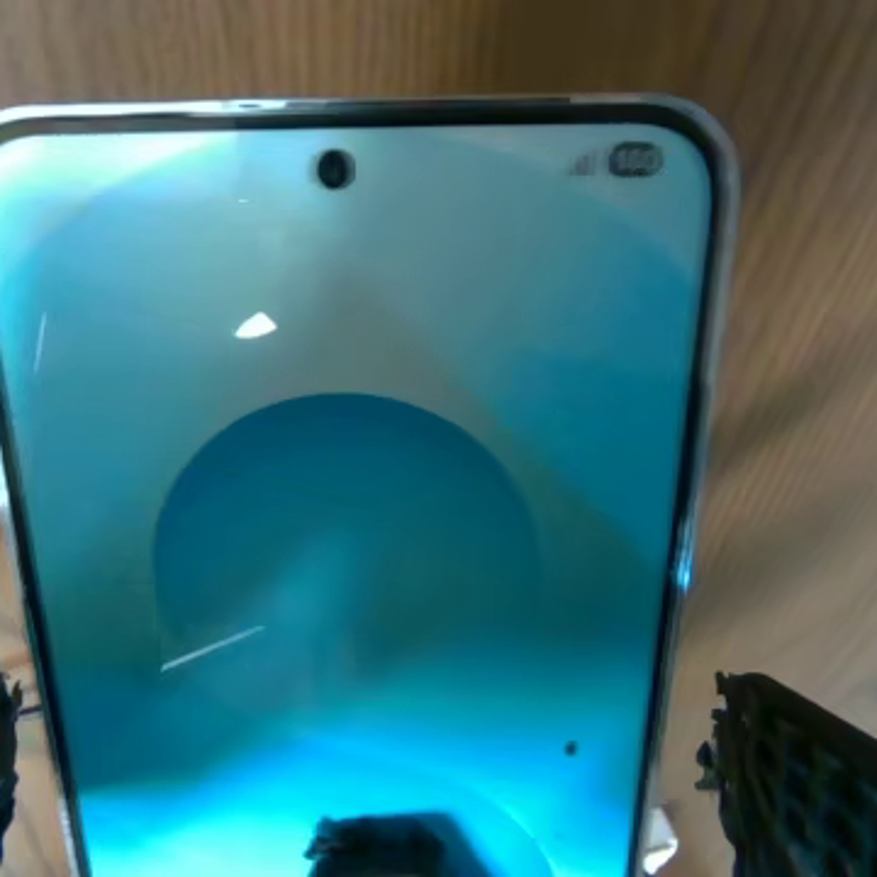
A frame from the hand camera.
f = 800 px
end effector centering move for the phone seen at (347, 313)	0.0 cm to the left and 5.1 cm up
